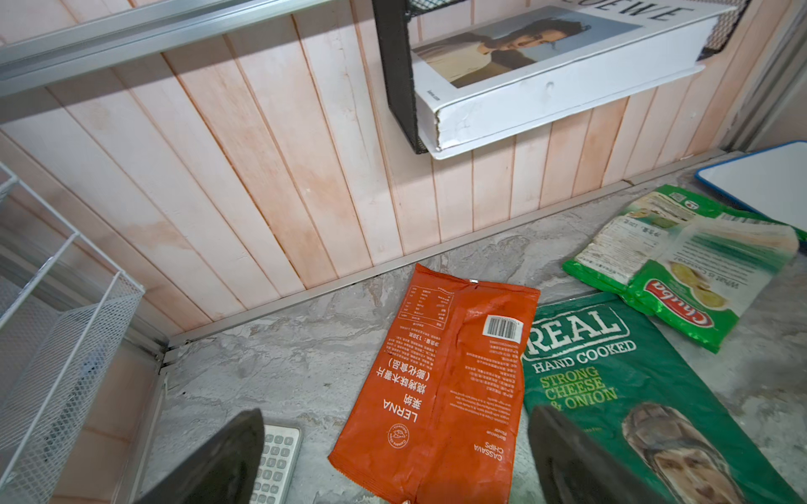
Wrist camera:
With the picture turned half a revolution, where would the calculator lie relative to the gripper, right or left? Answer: Right
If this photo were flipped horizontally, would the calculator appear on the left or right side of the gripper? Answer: Right
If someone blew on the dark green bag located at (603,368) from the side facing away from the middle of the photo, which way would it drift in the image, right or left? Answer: Left
